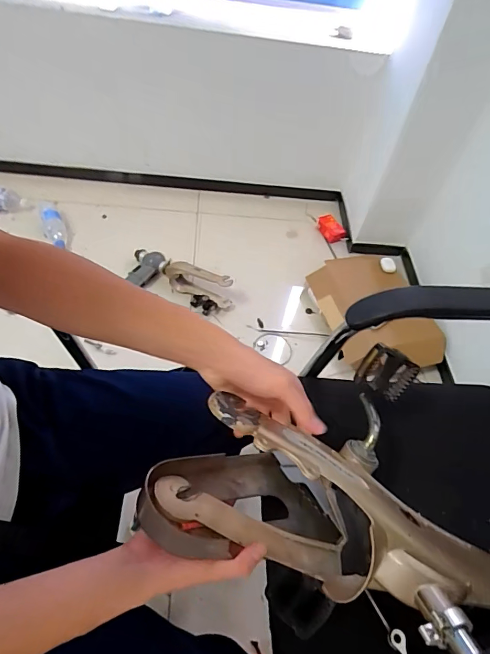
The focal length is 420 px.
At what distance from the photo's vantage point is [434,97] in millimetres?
1409

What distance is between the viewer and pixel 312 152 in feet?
5.305

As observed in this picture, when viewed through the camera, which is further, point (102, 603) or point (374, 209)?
point (374, 209)

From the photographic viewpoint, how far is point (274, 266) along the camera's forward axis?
1.560 m

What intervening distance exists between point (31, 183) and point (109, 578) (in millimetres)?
1543

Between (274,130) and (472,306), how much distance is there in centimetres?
123.8

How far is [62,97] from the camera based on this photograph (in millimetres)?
1516

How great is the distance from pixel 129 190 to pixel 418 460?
4.834 ft

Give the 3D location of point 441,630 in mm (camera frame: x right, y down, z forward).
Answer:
(176, 272, 366)

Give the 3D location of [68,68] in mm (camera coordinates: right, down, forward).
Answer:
(-588, -864, 1428)

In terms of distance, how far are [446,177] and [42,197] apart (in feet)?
4.904

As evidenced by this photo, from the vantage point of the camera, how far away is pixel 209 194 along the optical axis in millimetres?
1710

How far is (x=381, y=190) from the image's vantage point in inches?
66.09

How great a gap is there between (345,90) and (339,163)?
262 mm

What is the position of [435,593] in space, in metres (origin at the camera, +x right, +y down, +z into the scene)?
(0.184, 0.257, 0.393)

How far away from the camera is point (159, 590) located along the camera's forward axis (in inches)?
15.05

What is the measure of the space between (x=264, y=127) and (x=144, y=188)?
531mm

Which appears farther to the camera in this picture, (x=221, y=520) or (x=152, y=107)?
(x=152, y=107)

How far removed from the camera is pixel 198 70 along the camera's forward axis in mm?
1326

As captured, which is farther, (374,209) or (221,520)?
(374,209)

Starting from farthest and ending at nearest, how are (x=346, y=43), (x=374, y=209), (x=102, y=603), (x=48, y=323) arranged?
1. (x=374, y=209)
2. (x=346, y=43)
3. (x=48, y=323)
4. (x=102, y=603)

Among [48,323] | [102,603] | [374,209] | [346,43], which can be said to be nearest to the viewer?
[102,603]

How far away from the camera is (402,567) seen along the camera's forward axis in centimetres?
40.4
